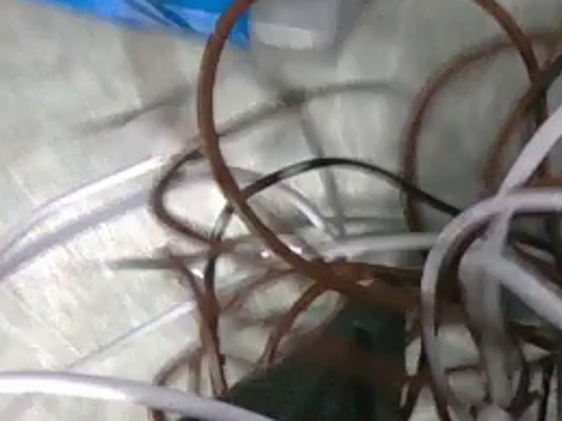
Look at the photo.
The 3D distance between pixel <378, 29> and pixel <445, 376> comes to 5.9 centimeters.
The z-distance from the camera to pixel <454, 24> is 13.3 centimeters.
The distance between the lens and pixel <389, 163> is 14.6 centimeters.
